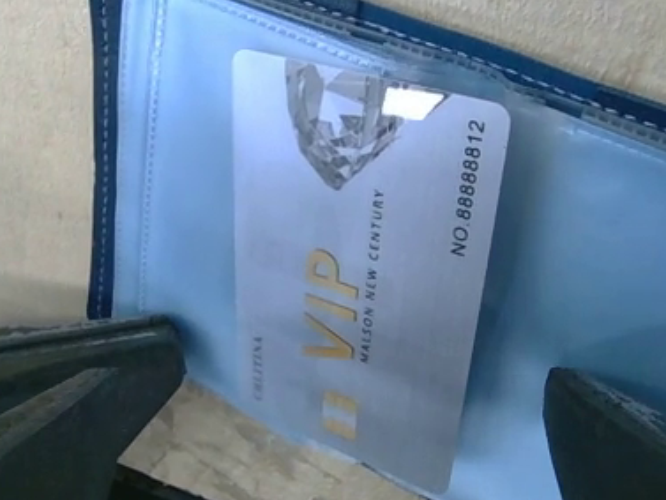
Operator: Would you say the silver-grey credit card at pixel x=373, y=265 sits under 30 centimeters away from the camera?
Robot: yes
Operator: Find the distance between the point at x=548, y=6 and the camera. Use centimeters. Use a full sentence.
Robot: The point at x=548, y=6 is at a depth of 12.9 centimeters.
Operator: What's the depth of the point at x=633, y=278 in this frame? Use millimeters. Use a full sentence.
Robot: The point at x=633, y=278 appears at a camera distance of 132 millimeters.
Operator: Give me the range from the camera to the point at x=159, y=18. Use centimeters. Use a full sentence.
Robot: From where the picture was taken, the point at x=159, y=18 is about 15.0 centimeters away.
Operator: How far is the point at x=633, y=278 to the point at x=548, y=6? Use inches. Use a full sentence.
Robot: The actual distance between the point at x=633, y=278 and the point at x=548, y=6 is close to 1.9 inches.
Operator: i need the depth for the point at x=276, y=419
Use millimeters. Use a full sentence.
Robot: The range from the camera to the point at x=276, y=419 is 177 millimeters.
